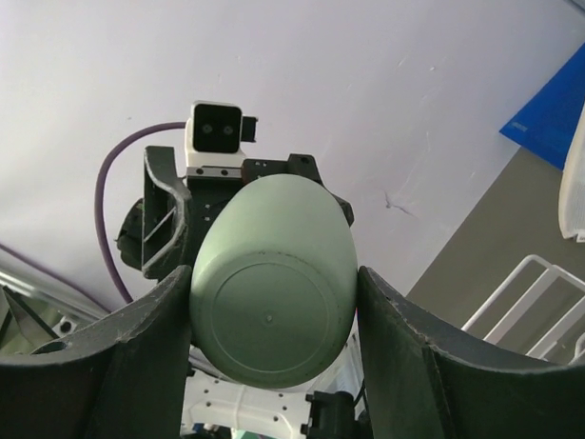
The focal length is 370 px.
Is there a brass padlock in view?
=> no
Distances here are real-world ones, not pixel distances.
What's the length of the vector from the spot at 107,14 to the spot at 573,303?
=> approximately 0.826m
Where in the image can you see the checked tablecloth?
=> not found
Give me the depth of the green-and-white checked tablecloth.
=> not found
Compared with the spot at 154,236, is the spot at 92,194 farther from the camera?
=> yes
